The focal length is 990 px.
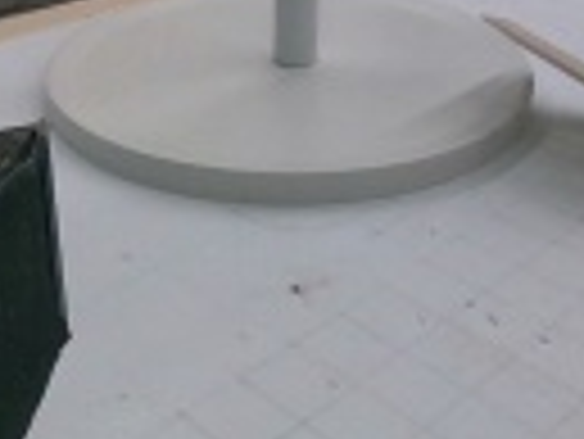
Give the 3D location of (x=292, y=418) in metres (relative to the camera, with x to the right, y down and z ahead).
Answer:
(0.001, 0.050, 0.257)

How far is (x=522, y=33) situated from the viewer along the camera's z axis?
43.9cm

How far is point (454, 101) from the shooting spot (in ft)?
1.29

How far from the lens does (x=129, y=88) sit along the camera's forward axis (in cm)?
40.3

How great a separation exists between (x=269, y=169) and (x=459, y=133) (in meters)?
0.08

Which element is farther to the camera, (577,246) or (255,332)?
(577,246)

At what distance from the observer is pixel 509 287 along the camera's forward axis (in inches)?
11.98

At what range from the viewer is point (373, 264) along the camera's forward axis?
1.036 ft

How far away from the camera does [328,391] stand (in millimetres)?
266

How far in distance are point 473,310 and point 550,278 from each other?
31 millimetres

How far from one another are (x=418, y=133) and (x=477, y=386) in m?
0.13

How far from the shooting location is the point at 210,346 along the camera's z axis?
282 millimetres

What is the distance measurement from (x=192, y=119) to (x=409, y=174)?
0.287ft

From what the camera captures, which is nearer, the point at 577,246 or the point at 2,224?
the point at 2,224

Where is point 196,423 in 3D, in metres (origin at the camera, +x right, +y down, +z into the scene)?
(-0.023, 0.051, 0.256)

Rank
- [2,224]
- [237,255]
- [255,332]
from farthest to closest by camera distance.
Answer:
[237,255], [255,332], [2,224]

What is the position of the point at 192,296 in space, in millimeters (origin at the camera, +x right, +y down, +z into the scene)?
(-29, 23, 302)

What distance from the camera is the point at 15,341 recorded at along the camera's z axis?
88mm

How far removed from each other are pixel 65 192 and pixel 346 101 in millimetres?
115

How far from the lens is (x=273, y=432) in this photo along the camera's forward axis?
25.3 centimetres

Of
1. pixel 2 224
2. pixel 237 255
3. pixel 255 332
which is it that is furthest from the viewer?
pixel 237 255

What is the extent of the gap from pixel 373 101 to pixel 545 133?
0.07 meters
